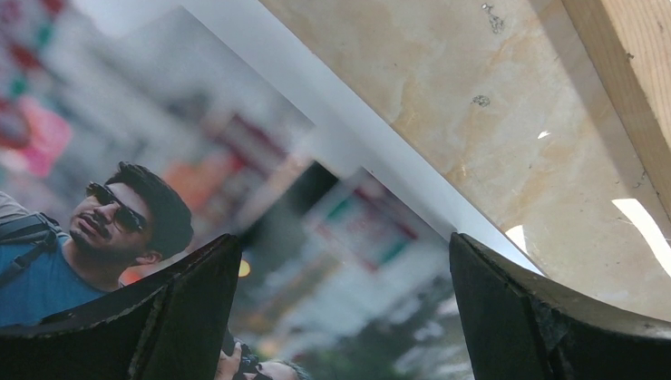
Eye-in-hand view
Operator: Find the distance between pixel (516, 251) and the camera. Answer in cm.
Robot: Pixel (516, 251) sits about 15.5 cm away.
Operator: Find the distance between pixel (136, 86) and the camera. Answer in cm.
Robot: Pixel (136, 86) sits about 13.0 cm away.
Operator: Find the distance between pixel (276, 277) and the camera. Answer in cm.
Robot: Pixel (276, 277) sits about 16.2 cm away.
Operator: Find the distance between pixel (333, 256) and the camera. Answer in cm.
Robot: Pixel (333, 256) sits about 15.6 cm away.
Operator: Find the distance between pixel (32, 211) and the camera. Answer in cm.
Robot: Pixel (32, 211) sits about 15.3 cm away.
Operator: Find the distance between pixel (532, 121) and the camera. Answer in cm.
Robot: Pixel (532, 121) sits about 13.4 cm away.
